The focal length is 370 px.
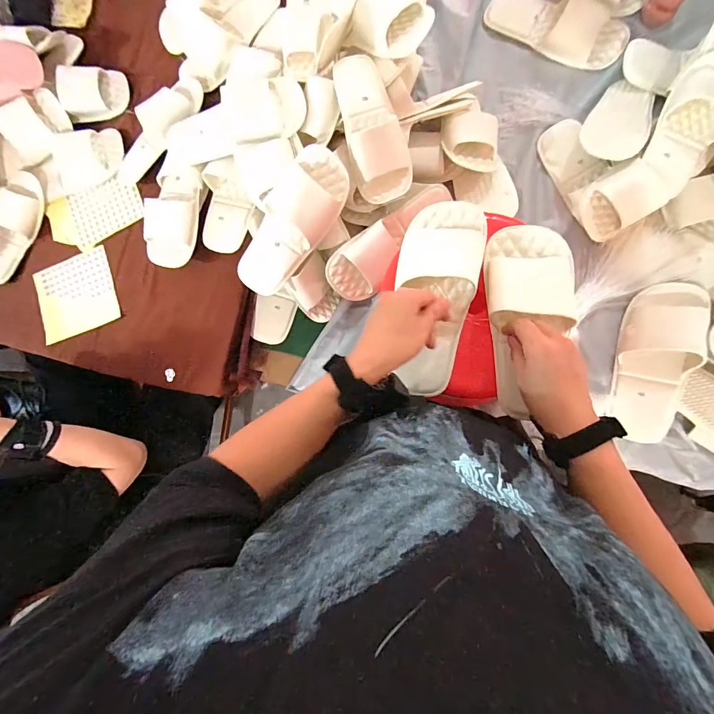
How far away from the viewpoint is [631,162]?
615 mm

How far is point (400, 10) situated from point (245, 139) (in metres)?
0.318

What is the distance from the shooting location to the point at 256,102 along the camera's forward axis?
2.058 feet

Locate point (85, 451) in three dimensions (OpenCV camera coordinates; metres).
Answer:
(-0.488, 0.171, 0.658)

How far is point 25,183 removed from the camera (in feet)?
2.382

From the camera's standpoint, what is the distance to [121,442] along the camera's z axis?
0.698 m

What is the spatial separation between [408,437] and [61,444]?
0.662 meters

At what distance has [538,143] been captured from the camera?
72.3 centimetres

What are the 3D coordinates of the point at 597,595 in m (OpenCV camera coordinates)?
(0.126, 0.125, 0.191)

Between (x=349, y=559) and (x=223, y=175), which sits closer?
(x=349, y=559)

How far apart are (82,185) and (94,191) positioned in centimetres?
2.6

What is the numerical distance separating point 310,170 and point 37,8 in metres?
0.821

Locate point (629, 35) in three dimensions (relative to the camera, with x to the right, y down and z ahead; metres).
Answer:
(0.530, -0.626, 0.712)

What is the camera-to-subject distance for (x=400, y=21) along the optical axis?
59.2cm

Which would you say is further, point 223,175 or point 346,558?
point 223,175

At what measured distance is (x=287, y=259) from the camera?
0.649 meters

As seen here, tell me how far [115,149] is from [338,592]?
2.925 feet

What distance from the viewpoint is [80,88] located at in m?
0.712

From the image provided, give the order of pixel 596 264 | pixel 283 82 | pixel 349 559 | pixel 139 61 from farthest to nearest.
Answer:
pixel 139 61
pixel 596 264
pixel 283 82
pixel 349 559

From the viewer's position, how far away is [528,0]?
0.743m

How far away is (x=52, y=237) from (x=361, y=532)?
90.6 cm

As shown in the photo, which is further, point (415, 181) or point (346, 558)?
point (415, 181)

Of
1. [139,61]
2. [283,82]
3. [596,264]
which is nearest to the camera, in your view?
[283,82]
